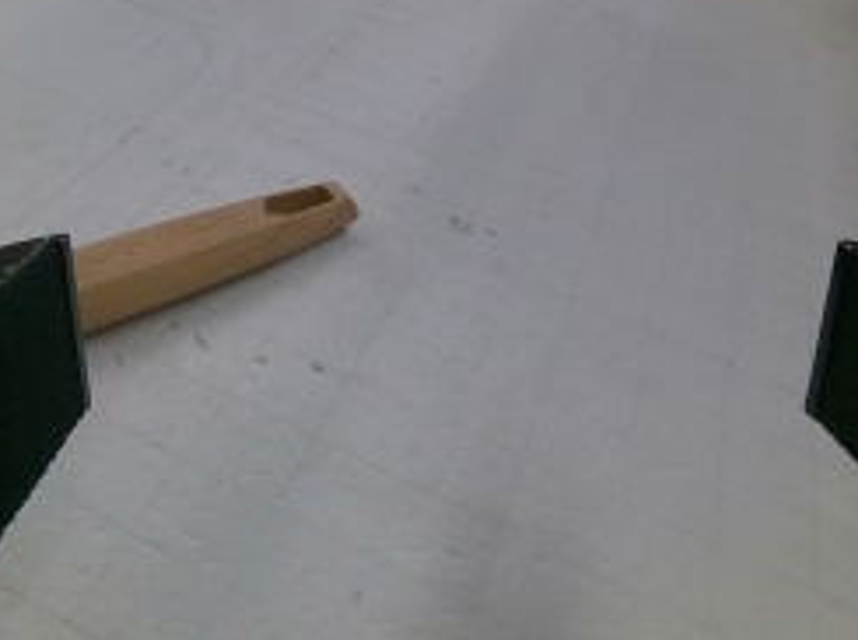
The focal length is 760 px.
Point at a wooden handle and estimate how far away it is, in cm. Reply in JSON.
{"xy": [162, 260], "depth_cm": 19.3}
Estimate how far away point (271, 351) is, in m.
0.199
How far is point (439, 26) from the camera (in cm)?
34.1
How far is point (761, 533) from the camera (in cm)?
18.3
